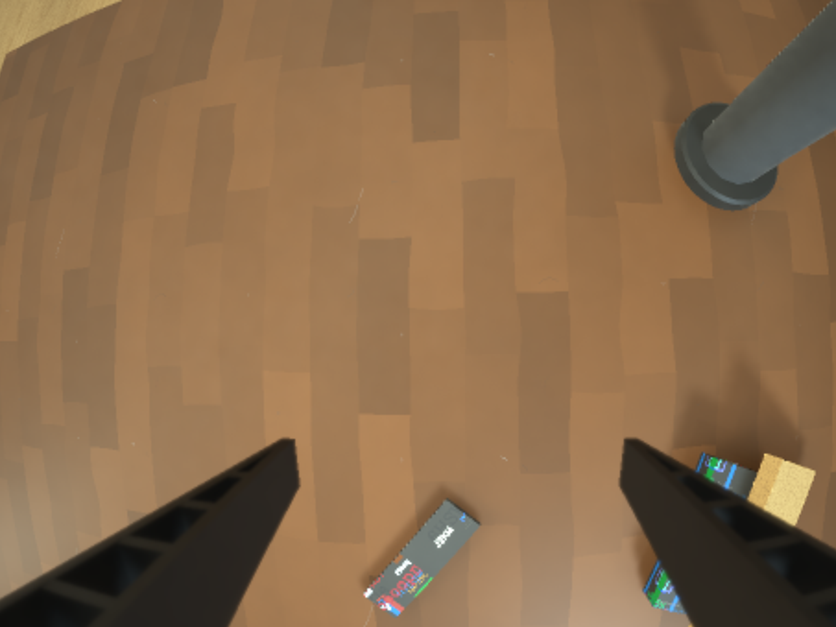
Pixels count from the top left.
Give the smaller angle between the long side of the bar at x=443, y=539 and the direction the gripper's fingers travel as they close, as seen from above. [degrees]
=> 51
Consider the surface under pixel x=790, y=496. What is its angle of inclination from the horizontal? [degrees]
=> 29
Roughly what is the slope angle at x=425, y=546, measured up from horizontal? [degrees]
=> 1
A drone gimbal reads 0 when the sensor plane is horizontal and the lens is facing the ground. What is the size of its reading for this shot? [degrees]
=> 9
